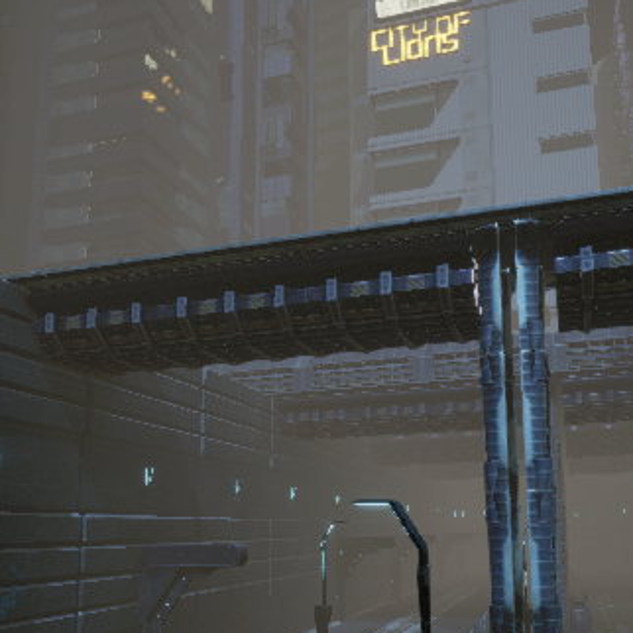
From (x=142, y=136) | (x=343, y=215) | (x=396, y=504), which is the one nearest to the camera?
(x=396, y=504)

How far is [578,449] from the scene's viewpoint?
39.3m

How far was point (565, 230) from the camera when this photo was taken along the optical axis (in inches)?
530

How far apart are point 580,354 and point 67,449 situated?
803 inches

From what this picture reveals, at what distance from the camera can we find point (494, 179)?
5885 cm

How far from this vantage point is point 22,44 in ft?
185

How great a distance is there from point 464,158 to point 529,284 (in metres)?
49.9

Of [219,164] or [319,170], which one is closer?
[219,164]

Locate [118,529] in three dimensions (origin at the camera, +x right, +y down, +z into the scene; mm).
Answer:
(-6187, 6851, 20128)

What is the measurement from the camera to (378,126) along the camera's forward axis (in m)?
66.1

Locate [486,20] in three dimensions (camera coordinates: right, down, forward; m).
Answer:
(16.62, -27.30, 64.30)

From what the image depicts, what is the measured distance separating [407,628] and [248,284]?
945 inches

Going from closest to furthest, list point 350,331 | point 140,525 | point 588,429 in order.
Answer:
point 350,331 < point 140,525 < point 588,429

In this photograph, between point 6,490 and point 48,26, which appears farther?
point 48,26

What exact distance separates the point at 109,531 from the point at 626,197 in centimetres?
1717

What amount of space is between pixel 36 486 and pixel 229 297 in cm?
767

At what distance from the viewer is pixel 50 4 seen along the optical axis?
5914cm

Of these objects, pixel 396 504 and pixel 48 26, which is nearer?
pixel 396 504

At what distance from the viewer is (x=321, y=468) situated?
35863mm

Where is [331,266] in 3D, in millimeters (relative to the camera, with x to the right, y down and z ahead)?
(439, -1069, 15454)

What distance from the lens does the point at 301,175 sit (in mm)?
64358

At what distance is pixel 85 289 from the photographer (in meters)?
18.0

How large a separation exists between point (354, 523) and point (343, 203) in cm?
4944
